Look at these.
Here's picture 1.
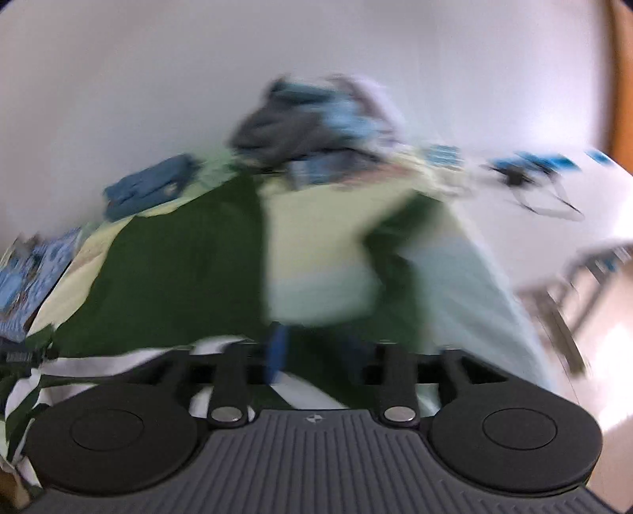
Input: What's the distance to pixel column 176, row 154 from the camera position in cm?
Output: 73.6cm
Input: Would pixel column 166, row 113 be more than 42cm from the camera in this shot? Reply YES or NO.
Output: YES
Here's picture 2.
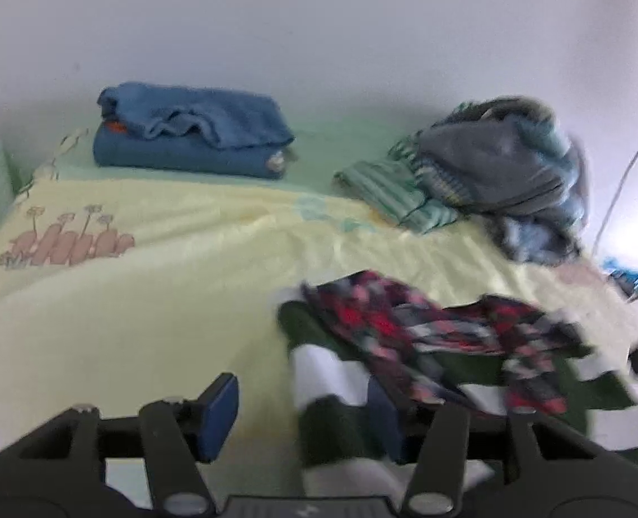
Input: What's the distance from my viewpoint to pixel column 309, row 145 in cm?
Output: 61.4cm
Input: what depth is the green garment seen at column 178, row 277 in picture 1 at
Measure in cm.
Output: 36.8cm
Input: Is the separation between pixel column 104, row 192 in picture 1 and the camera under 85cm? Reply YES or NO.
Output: YES
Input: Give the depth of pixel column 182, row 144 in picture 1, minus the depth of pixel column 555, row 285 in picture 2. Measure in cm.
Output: 24.3cm
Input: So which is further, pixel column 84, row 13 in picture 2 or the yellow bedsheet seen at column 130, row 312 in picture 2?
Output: pixel column 84, row 13 in picture 2
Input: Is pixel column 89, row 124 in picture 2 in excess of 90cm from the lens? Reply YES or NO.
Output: NO
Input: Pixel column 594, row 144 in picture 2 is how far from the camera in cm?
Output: 78.6cm
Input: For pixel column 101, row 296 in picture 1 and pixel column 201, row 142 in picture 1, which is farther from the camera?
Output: pixel column 201, row 142 in picture 1
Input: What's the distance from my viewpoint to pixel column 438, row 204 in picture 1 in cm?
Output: 36.5cm
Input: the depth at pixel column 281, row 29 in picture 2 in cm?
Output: 55.9cm
